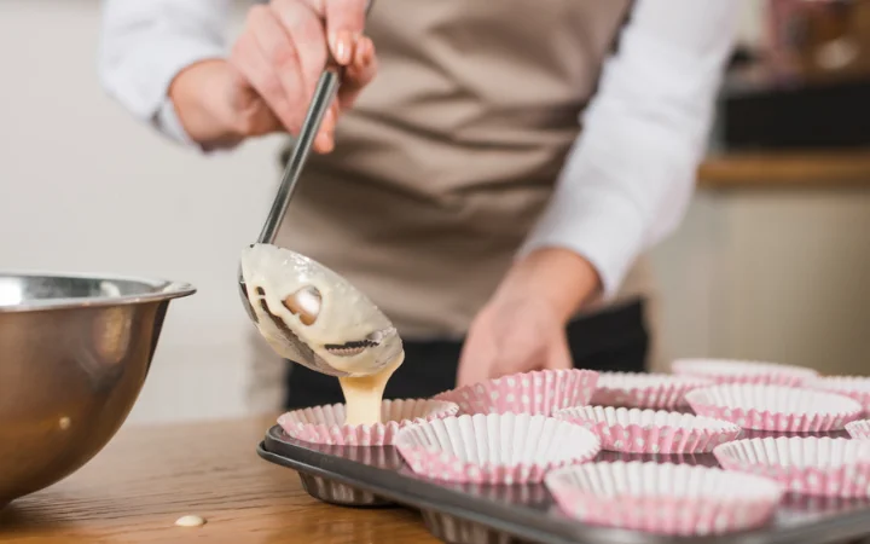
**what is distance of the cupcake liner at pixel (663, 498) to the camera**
Roughly 0.503 m from the viewpoint.

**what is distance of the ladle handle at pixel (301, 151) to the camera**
Roughly 0.665 m from the viewpoint.

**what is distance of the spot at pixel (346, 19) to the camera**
Roughly 0.695 m from the viewpoint.

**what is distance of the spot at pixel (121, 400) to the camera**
Roughly 0.585 m from the viewpoint.

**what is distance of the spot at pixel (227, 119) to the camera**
Roughly 0.774 m from the viewpoint.

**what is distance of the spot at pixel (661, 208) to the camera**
Roughly 0.927 m from the viewpoint.

